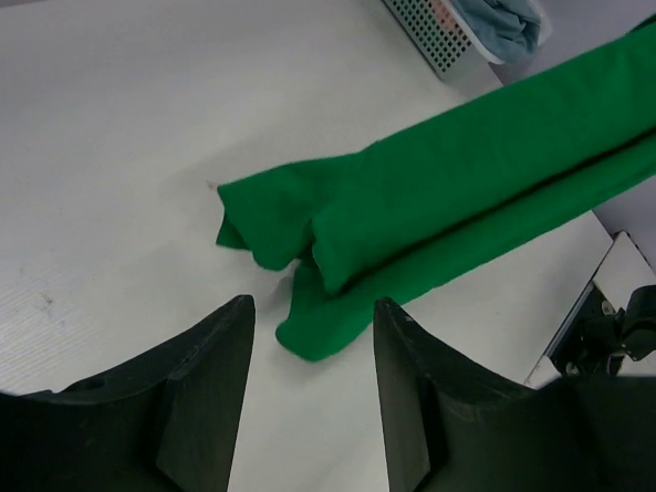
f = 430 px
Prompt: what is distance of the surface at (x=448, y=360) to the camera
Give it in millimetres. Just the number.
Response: 88

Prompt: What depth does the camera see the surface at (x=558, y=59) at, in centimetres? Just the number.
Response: 79.1

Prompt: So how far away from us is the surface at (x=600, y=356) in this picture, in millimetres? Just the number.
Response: 648

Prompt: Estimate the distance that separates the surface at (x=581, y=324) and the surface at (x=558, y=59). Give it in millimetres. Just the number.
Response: 481

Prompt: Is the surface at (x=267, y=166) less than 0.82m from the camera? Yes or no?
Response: Yes

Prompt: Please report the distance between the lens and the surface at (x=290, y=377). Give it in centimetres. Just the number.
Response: 43.9

